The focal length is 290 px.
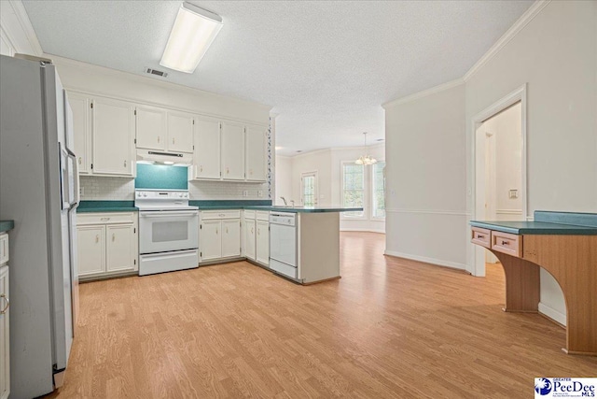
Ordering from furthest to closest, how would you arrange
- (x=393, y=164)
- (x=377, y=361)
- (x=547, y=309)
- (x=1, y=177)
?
(x=393, y=164) → (x=547, y=309) → (x=377, y=361) → (x=1, y=177)

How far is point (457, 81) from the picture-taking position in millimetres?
4355

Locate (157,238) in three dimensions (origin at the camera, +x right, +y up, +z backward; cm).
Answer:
(-202, -56, -409)

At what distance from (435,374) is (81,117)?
15.6 feet

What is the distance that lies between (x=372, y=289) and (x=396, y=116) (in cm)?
342

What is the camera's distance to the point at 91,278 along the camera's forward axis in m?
3.73

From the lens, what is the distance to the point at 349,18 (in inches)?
113

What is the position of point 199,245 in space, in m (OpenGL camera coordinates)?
(-1.55, -0.71, -4.47)

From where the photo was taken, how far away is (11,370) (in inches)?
56.3

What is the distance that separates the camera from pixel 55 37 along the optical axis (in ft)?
10.5

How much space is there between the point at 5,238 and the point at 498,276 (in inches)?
199

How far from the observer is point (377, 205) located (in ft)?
31.1

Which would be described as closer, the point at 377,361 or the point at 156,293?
the point at 377,361

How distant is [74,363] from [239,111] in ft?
14.0

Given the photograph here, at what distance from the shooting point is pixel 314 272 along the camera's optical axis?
12.0ft

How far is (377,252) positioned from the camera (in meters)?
5.77

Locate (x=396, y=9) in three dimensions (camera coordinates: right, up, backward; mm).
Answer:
(941, 1810, -2732)

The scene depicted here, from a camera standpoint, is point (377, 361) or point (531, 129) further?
point (531, 129)

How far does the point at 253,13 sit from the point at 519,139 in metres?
4.41

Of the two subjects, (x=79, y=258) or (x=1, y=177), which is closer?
(x=1, y=177)

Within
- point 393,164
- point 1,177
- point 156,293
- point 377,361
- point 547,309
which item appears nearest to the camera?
point 1,177

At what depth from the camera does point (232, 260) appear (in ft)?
15.9

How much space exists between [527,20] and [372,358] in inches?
135
